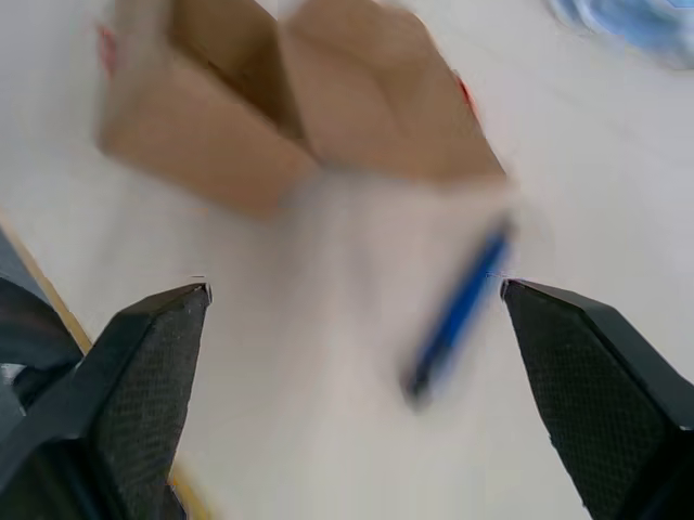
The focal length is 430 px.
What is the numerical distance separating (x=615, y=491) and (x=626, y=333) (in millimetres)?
24

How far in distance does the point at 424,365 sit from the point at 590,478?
144 mm

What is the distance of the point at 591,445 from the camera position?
0.069 metres

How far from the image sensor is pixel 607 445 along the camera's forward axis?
6.5 centimetres

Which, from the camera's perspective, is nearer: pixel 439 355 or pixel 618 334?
pixel 618 334

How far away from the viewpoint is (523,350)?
0.311 feet

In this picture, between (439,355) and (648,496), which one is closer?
(648,496)

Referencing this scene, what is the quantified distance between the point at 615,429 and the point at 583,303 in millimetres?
22

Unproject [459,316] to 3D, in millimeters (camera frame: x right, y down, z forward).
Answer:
(63, 31, 225)

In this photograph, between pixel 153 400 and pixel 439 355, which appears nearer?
pixel 153 400

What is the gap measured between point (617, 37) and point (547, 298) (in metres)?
0.490

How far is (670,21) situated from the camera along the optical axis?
1.397 ft

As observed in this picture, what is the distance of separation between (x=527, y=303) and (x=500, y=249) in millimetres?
176

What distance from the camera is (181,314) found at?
85 millimetres

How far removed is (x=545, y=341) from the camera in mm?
84

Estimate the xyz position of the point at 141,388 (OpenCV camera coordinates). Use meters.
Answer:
(-0.031, 0.020, 0.066)

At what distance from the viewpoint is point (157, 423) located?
72mm

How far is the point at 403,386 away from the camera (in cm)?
20.6

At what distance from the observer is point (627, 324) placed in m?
0.071

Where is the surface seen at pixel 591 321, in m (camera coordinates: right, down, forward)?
(0.043, 0.011, 0.072)
